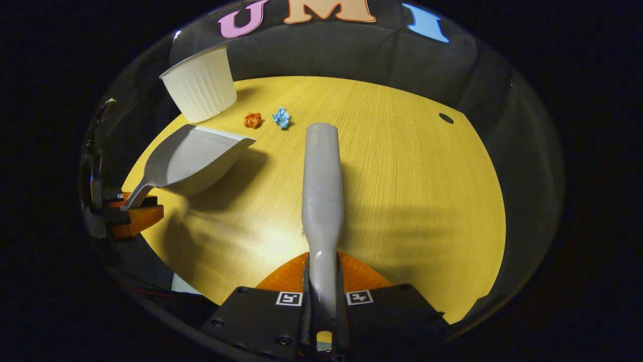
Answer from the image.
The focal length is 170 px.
How long would a straight line from the surface at (301,295) to the surface at (252,291) be? No need to be exact.
Answer:
28mm
Which would the camera see as farther away: the surface at (296,274) or the surface at (377,296)?
Answer:
the surface at (296,274)
Where along the depth axis is the surface at (252,291), counting from the camera? No need to be exact.
Answer:
66mm
camera to the surface at (279,277) distance pls
No need to be exact.
Answer:
92mm
